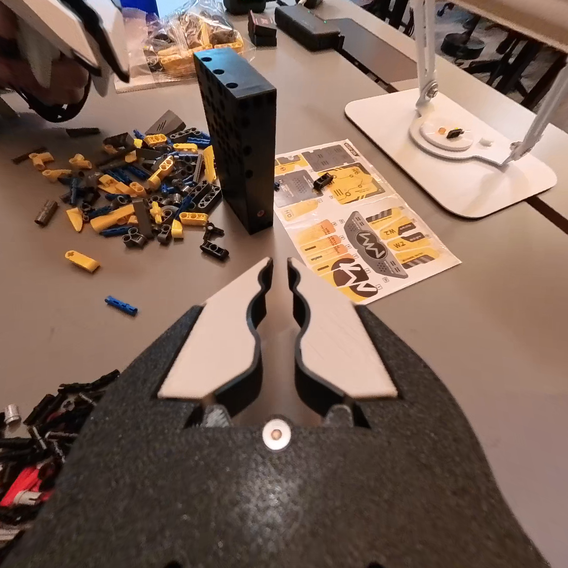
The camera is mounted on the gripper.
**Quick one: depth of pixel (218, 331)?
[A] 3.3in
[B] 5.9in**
A

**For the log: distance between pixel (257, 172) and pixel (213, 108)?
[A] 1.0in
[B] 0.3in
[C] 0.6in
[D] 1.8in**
D

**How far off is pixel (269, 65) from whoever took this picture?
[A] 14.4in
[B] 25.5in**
A

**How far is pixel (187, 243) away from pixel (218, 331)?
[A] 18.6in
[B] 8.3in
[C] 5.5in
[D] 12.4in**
C

